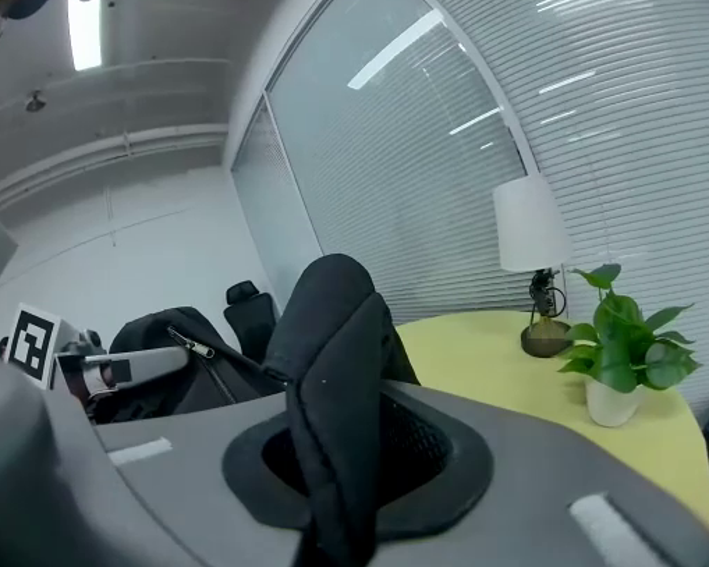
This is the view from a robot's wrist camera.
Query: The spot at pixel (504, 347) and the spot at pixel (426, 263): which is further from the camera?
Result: the spot at pixel (426, 263)
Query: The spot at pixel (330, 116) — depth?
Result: about 86.4 cm
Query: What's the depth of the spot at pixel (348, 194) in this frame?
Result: about 97.7 cm
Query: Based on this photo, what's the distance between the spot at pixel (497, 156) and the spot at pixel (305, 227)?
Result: about 112.7 cm
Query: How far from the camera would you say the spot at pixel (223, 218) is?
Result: about 202.6 cm
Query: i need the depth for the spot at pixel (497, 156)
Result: about 50.0 cm
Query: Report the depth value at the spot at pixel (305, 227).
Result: about 133.1 cm
